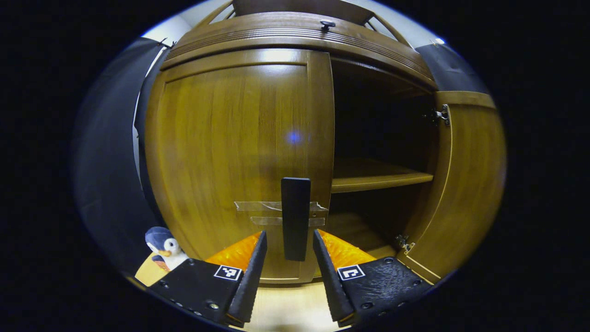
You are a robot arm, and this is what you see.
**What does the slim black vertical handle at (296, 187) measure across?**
Roughly 2.9 cm

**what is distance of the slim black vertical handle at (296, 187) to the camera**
Roughly 14.5 cm

